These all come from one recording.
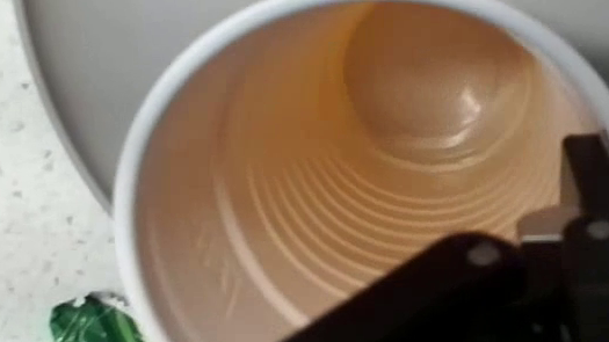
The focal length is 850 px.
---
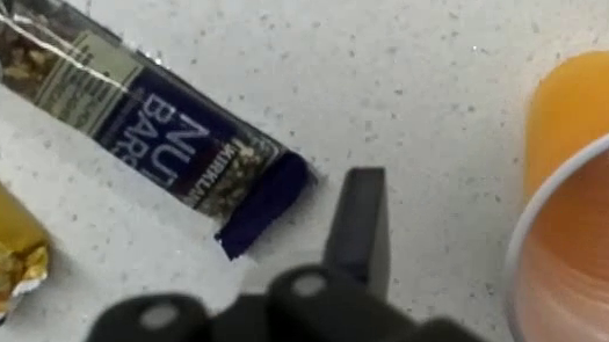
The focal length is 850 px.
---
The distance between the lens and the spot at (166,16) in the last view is 32.0 centimetres.
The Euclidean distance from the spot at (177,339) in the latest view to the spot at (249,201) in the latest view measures 22.3 centimetres.
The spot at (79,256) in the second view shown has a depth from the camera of 36.6 centimetres.
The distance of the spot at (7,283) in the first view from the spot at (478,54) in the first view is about 17.3 centimetres.
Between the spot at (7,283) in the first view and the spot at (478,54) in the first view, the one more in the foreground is the spot at (478,54) in the first view.
